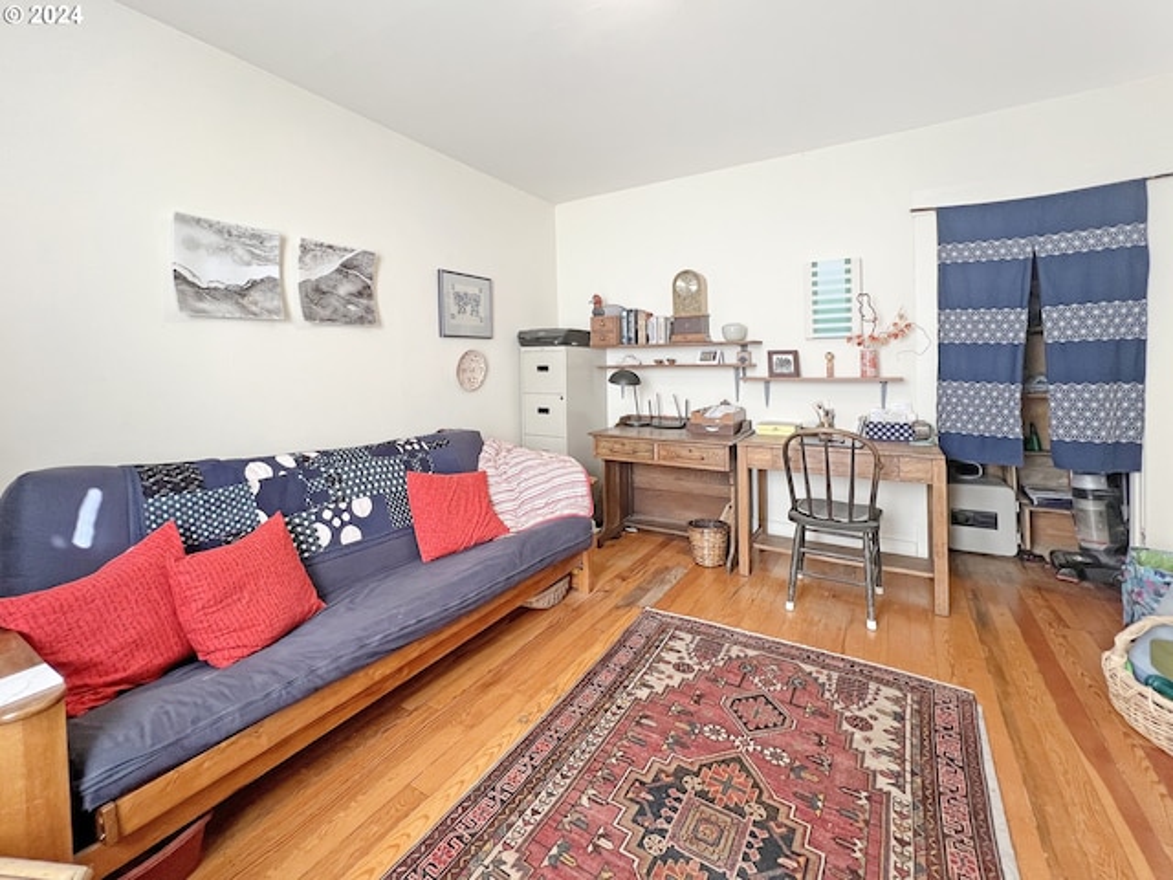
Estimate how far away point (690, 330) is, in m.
3.633
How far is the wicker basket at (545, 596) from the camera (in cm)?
265.4
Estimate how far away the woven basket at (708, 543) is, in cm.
320.3
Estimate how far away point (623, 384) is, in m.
3.689
